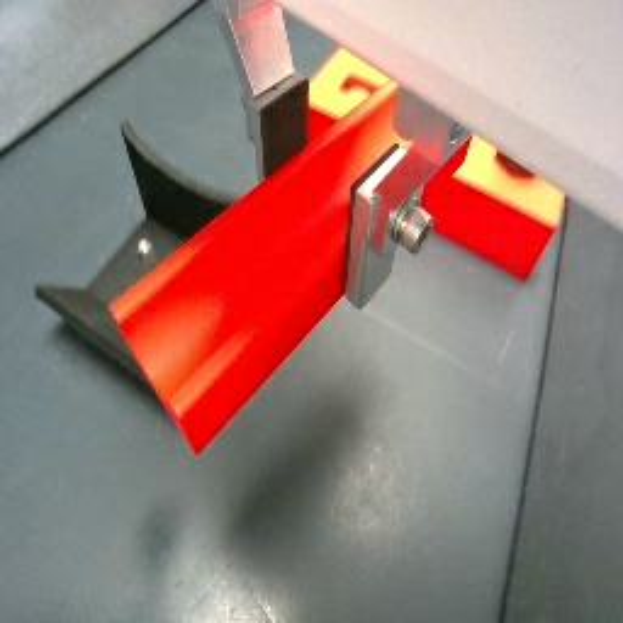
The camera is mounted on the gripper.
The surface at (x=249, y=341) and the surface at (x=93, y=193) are 303 mm apart.
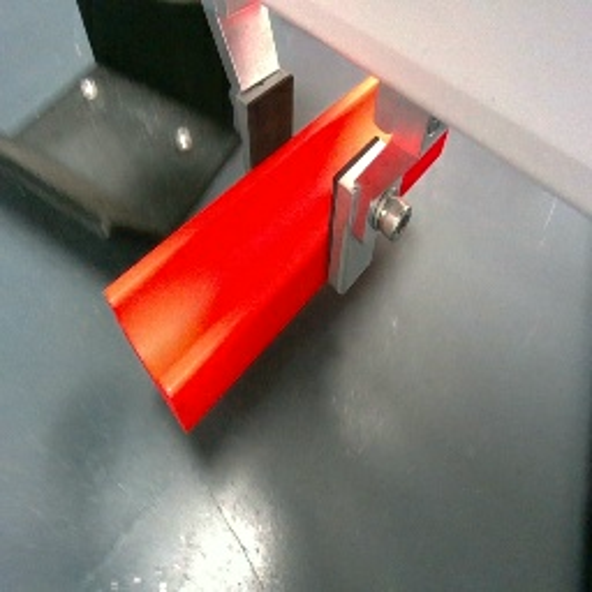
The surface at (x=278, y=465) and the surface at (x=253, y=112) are 106 mm apart.
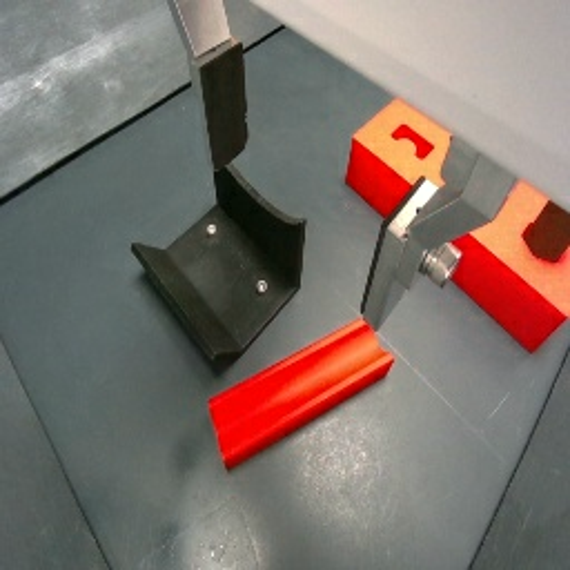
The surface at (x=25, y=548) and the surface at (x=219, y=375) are 152 mm apart.
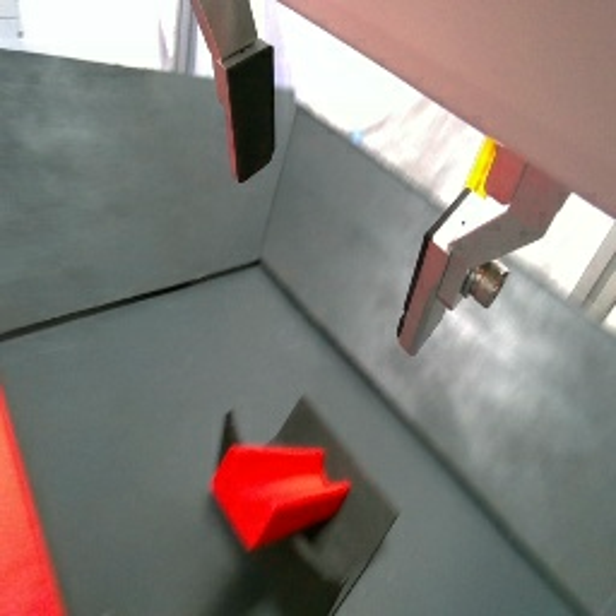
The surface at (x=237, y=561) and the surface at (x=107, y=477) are 117 mm apart.
